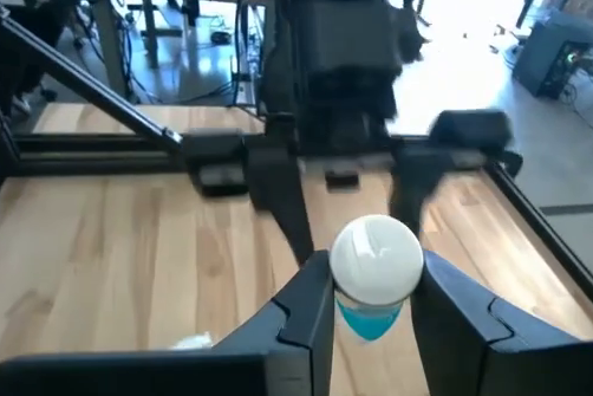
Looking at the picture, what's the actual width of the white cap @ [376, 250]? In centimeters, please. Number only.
2.3

